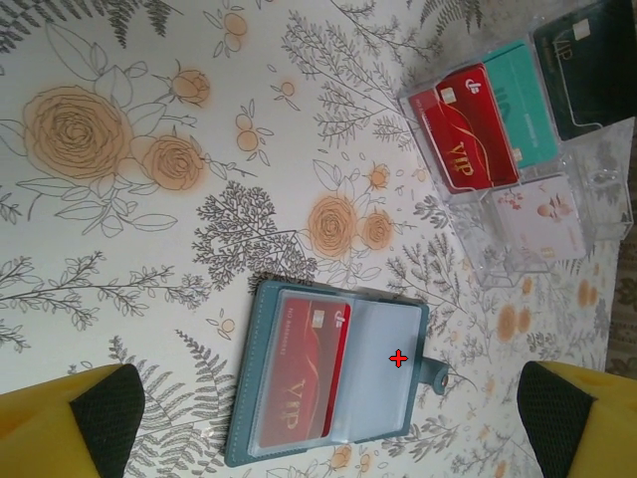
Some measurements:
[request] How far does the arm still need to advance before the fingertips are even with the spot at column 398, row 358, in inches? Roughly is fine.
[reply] 6
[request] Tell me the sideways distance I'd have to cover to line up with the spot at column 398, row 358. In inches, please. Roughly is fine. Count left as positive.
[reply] -2
